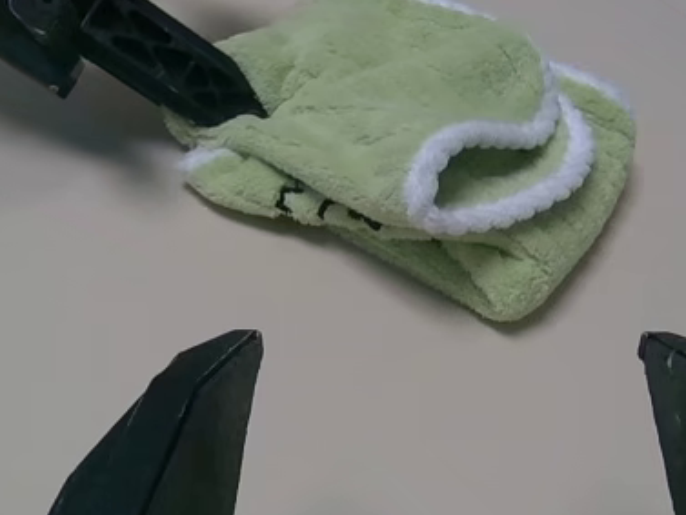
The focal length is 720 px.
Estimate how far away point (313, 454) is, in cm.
19.7
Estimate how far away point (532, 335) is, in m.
0.238
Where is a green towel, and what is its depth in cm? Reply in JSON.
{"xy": [424, 135], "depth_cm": 22.8}
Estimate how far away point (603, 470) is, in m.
0.206
